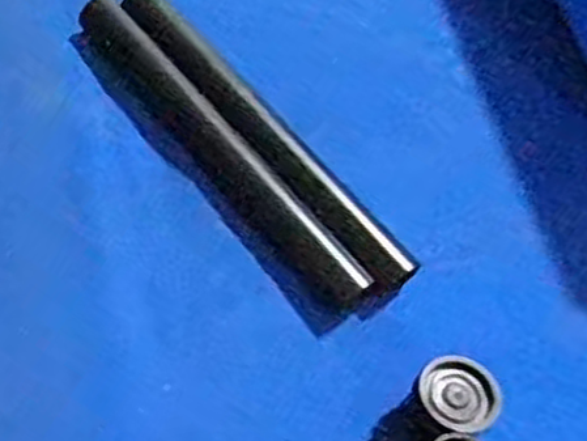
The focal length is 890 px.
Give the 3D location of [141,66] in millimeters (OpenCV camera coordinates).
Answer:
(-83, -84, 484)

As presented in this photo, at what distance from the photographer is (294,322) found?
1.464 feet

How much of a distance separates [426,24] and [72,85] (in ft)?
0.717

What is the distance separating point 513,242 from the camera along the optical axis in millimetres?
500

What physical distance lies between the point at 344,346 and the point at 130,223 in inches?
4.82

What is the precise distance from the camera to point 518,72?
0.552 metres

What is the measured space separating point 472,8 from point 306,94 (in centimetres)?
12.5

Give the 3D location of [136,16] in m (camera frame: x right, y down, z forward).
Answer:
(-0.087, -0.112, 0.493)

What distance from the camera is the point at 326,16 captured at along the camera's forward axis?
1.851ft

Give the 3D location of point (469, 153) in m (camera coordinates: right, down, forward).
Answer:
(0.090, -0.034, 0.519)

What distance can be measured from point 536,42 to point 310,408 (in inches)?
10.55

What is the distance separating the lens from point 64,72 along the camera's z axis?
48.3 cm

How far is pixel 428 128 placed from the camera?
20.66 inches

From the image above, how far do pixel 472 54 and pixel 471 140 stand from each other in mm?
64

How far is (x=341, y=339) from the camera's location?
450 mm

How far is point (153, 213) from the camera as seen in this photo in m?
0.454

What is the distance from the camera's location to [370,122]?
52.2 centimetres
